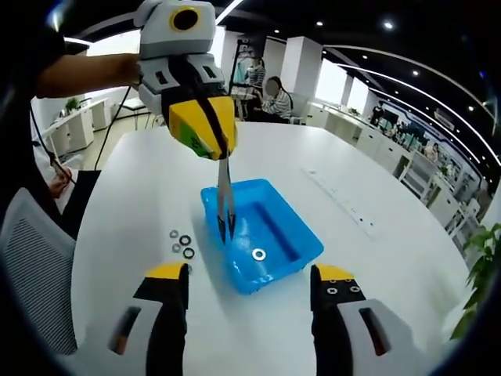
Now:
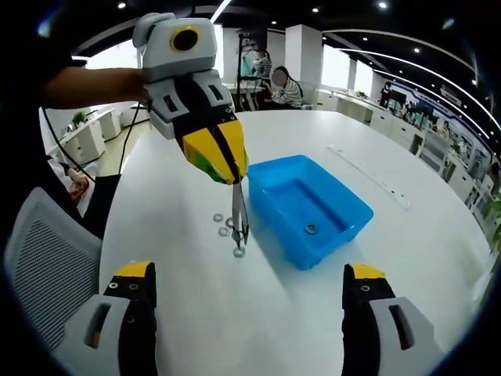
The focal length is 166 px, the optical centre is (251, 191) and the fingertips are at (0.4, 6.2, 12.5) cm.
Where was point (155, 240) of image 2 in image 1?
[123, 249]
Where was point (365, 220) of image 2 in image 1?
[315, 253]
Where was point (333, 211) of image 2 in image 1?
[286, 239]
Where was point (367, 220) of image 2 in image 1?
[318, 253]
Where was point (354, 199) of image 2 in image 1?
[305, 230]
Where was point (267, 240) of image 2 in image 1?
[214, 261]
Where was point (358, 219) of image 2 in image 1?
[308, 251]
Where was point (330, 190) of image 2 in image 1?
[285, 219]
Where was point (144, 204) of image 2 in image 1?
[116, 208]
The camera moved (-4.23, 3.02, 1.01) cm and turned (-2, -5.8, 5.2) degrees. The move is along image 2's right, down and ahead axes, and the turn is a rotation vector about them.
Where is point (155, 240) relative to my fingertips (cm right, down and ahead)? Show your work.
Same point in image 1: (123, 249)
Lens distortion: too large to triangulate
Estimated depth ≈ 20.2 cm
Right of the camera ≈ -13.8 cm
Down from the camera ≈ 6.9 cm
Offset = (right, down, depth) − fingertips = (-13.8, 6.9, 20.2) − (0.4, 6.2, 12.5) = (-14.2, 0.7, 7.7) cm
Would closing now pinch that exact spot? no
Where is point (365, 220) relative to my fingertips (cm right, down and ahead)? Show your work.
Same point in image 1: (315, 253)
Lens distortion: too large to triangulate
Estimated depth ≈ 16.9 cm
Right of the camera ≈ 14.2 cm
Down from the camera ≈ 3.6 cm
Offset = (right, down, depth) − fingertips = (14.2, 3.6, 16.9) − (0.4, 6.2, 12.5) = (13.8, -2.6, 4.4) cm
Would closing now pinch that exact spot? no
